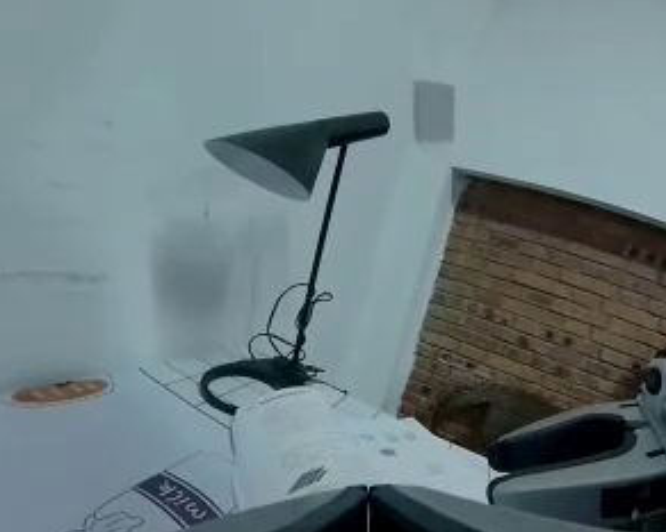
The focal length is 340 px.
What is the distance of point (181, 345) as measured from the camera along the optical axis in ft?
1.95

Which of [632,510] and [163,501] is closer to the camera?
[632,510]

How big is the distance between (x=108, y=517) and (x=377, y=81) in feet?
3.60

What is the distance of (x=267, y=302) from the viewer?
79.5 centimetres

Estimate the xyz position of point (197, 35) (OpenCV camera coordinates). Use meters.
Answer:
(-0.209, -0.358, 0.480)

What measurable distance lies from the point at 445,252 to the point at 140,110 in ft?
4.04

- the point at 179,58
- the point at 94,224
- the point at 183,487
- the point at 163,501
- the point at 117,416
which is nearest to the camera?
the point at 163,501

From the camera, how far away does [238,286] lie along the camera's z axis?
699mm

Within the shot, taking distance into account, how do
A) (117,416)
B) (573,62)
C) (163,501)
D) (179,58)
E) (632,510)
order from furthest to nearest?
(573,62)
(179,58)
(117,416)
(163,501)
(632,510)

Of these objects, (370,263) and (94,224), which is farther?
(370,263)

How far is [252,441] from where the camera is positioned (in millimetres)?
364

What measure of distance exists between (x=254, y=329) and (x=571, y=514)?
0.71 metres

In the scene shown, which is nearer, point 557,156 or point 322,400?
point 322,400

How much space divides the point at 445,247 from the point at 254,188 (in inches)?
38.39

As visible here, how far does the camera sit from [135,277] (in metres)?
0.50

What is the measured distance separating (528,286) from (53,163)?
1430 mm

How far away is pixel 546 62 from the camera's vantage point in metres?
1.09

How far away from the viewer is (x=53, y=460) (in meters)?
0.26

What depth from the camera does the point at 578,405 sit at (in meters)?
1.10

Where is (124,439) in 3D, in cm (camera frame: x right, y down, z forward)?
(-24.3, 18.9, 33.3)

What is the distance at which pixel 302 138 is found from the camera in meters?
0.45

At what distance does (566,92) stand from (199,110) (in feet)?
4.06

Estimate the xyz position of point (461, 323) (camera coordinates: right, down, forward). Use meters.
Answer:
(0.536, 0.230, 1.358)
